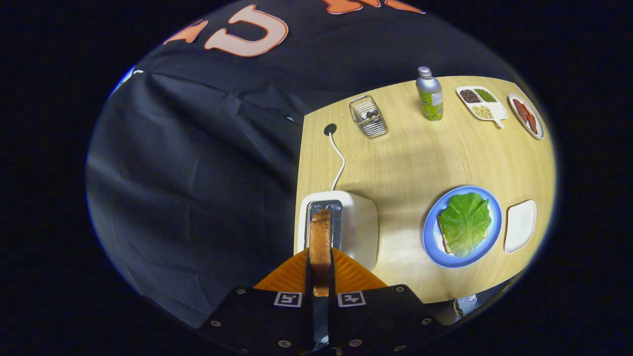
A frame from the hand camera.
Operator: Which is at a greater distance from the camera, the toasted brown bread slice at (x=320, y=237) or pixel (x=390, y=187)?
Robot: Pixel (x=390, y=187) lies farther out.
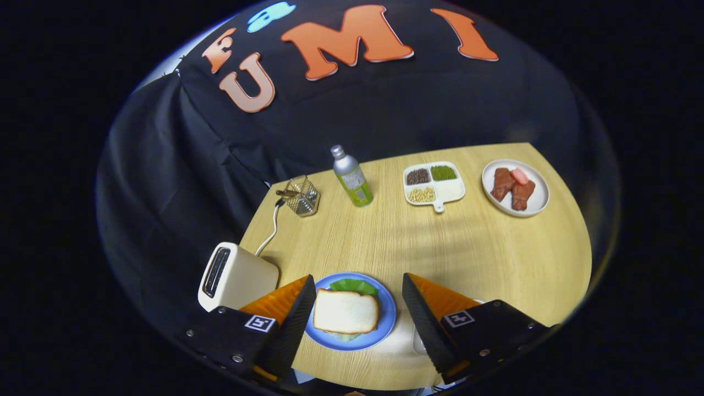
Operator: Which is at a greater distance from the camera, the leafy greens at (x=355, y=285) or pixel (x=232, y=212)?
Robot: Pixel (x=232, y=212) lies farther out.
